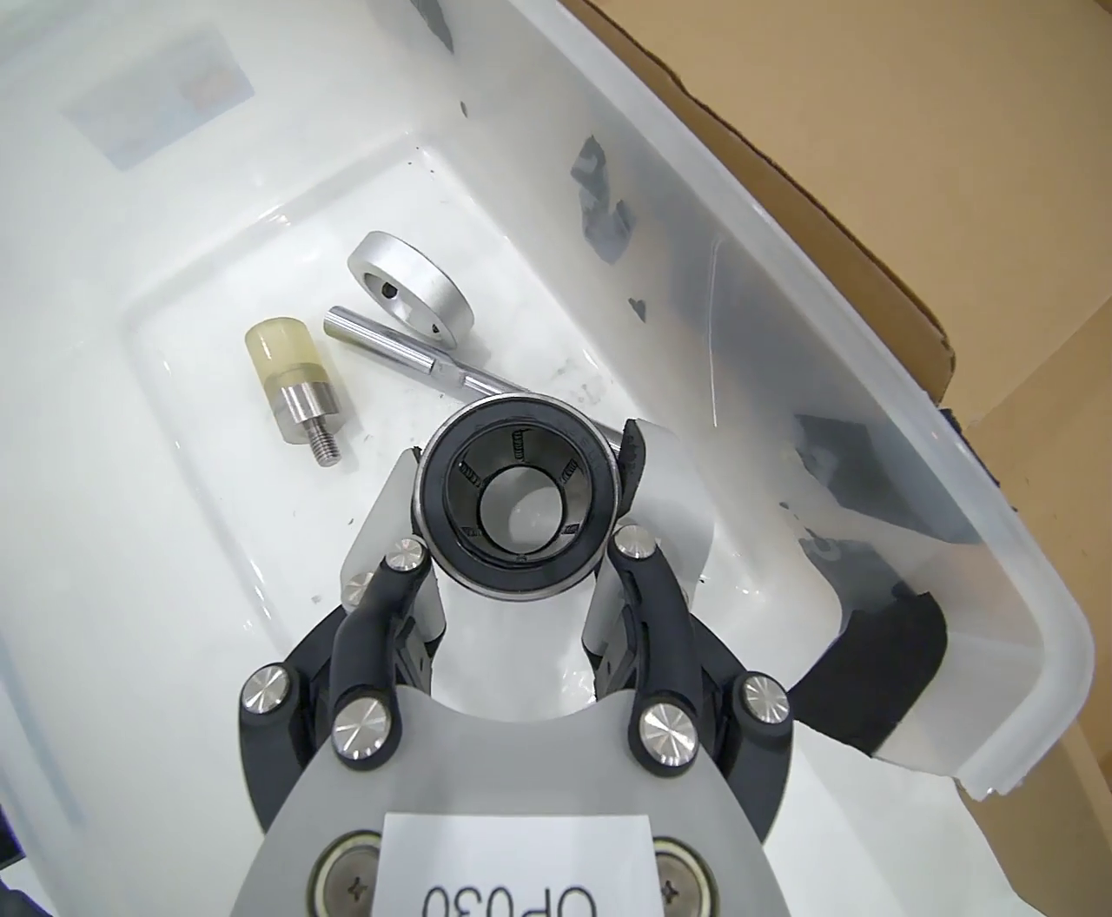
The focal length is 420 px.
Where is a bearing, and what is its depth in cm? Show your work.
Location: (443, 522)
Edges: (479, 593), (552, 399)
Span in pixels = sqrt((552 - 479)^2 + (593 - 399)^2) = 207 px
Physical span: about 5.2 cm
Distance from the camera = focal length * physical span / span in pixels = 420 * 5.2 / 207 = 10.6 cm
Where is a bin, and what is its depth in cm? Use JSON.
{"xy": [869, 392], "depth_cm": 8.2}
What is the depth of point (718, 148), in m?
0.086
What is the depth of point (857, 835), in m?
0.148
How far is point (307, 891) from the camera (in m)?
0.045
